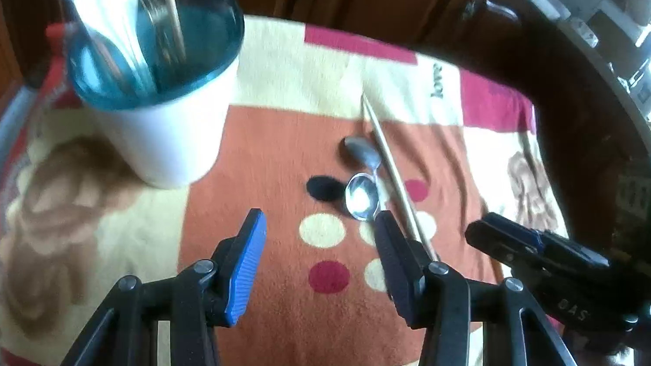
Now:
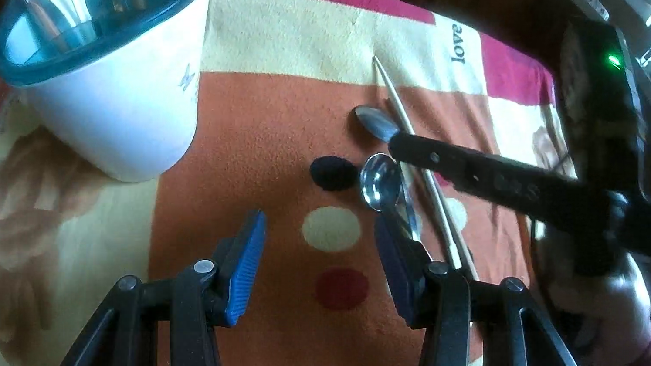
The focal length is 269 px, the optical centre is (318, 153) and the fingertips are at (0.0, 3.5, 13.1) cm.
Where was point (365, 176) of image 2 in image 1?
[349, 191]
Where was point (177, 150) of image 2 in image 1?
[204, 166]
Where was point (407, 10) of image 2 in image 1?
[393, 53]
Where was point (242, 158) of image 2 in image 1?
[255, 175]
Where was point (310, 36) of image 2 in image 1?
[310, 78]
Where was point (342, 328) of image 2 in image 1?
[328, 308]
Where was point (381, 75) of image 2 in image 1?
[368, 110]
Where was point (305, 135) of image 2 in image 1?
[304, 158]
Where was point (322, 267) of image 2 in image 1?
[313, 259]
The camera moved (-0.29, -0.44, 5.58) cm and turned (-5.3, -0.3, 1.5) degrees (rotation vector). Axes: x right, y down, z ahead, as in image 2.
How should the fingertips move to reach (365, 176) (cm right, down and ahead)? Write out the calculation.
Match in image 1: (349, 191)
Lens distortion: small
Corrected for the turn = (349, 191) rotated by (5.3, 0.3, -1.5) degrees = (351, 165)
Shift in x = 351 - 365 = -14 px
Pixels from centre = 351 - 318 = 33 px
Depth = (focal length × move right - pixels from centre × move ahead) / shift = (269 × (-0.29) - 33 × 5.58) / (-14) = (-78.01 - 184.14) / (-14) = -262.15 / (-14) = 18.7 cm
Right of the camera = (x - centre x) × depth / focal length = (365 - 318) × 18.7 / 269 = 3.3 cm
Down from the camera = (y - centre y) × depth / focal length = (176 - 153) × 18.7 / 269 = 1.6 cm
From the fingertips = (right, down, depth) - fingertips = (3.3, 1.6, 18.7) - (0.0, 3.5, 13.1) = (3.3, -1.9, 5.6) cm
Between the fingers? no
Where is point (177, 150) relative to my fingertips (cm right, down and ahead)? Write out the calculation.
Match in image 1: (204, 166)
Lens distortion: too large to triangulate
Estimated depth ≈ 15.4 cm
Right of the camera ≈ -9.0 cm
Down from the camera ≈ -0.1 cm
From the fingertips = (right, down, depth) - fingertips = (-9.0, -0.1, 15.4) - (0.0, 3.5, 13.1) = (-9.0, -3.6, 2.3) cm
Between the fingers? no
